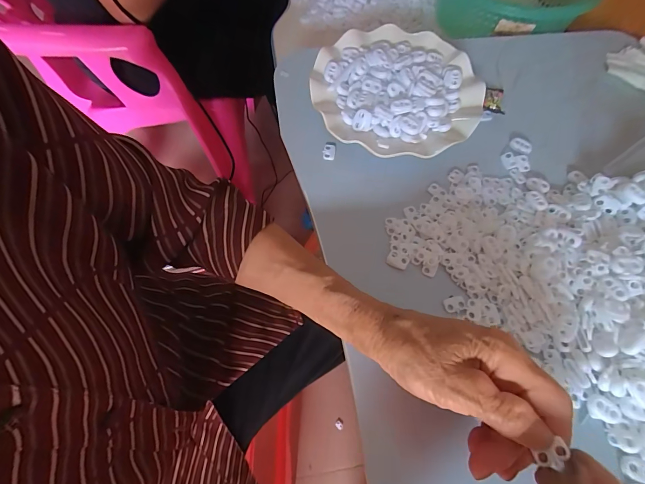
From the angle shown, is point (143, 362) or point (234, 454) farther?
point (234, 454)

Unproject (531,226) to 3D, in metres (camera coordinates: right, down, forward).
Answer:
(0.191, -0.014, 0.313)

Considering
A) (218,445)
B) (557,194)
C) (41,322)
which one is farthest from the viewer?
(218,445)

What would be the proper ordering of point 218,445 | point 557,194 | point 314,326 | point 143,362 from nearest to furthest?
point 143,362 → point 557,194 → point 218,445 → point 314,326

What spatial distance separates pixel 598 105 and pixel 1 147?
54.2cm

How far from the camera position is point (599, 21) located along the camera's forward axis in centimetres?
45.2

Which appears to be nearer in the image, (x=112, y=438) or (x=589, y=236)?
(x=112, y=438)

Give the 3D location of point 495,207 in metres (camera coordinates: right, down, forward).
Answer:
(0.166, -0.033, 0.328)

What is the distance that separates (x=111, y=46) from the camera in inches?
22.99

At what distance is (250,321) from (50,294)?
0.839ft

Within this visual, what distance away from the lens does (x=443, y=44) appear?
0.389 m

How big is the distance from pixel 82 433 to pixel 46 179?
154 mm

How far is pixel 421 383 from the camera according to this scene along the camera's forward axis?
19.9 centimetres

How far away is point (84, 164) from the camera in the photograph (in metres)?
0.216

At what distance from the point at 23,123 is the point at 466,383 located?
0.902ft

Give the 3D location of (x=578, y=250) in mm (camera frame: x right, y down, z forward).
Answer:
(218, 7, 293)

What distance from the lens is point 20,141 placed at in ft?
0.583

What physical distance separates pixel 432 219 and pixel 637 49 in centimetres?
37.6

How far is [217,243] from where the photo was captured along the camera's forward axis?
294mm

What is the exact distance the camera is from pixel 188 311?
1.339ft

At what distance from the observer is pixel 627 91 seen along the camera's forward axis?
39.7cm

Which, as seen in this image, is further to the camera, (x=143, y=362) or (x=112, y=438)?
(x=143, y=362)

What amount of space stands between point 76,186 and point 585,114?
0.505 metres
